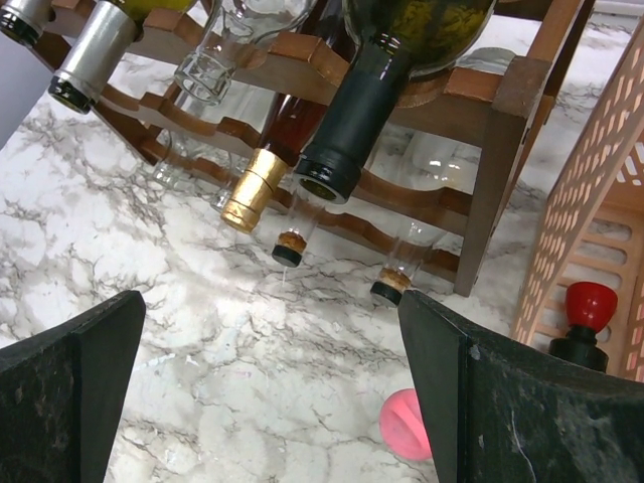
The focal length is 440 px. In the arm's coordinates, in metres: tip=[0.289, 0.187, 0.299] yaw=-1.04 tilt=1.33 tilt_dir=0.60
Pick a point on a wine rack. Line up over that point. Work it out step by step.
Wine rack: at (485, 110)
Where the gripper would land: (369, 395)
Gap right in the image ≈ 0.087 m
Gap up in the image ≈ 0.086 m
Image right, in the arm's axes = (cos(yaw), sin(yaw)) = (cos(-1.04), sin(-1.04)) = (0.506, -0.862)
Image up, in the arm's axes = (-sin(yaw), cos(yaw)) = (0.862, 0.506)
Move = gap right × image right + gap up × image up = 0.087 × (0.506, -0.862) + 0.086 × (0.862, 0.506) = (0.118, -0.031) m
Goal = tip + move = (0.289, 0.187) + (0.118, -0.031) = (0.407, 0.156) m
Length of the move = √(0.118² + (-0.031)²) = 0.122 m
Lined up before the move (within 0.02 m)? 0.122 ≥ 0.02, so no
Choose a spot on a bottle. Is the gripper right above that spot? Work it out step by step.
Bottle: at (415, 34)
Where the gripper would land: (369, 395)
Gap right in the image ≈ 0.063 m
Gap up in the image ≈ 0.124 m
Image right, in the arm's axes = (cos(yaw), sin(yaw)) = (cos(-1.04), sin(-1.04)) = (0.506, -0.862)
Image up, in the arm's axes = (-sin(yaw), cos(yaw)) = (0.862, 0.506)
Move = gap right × image right + gap up × image up = 0.063 × (0.506, -0.862) + 0.124 × (0.862, 0.506) = (0.139, 0.008) m
Goal = tip + move = (0.289, 0.187) + (0.139, 0.008) = (0.428, 0.195) m
Length of the move = √(0.139² + 0.008²) = 0.139 m
Lined up (within 0.02 m)? 0.139 ≥ 0.02, so no
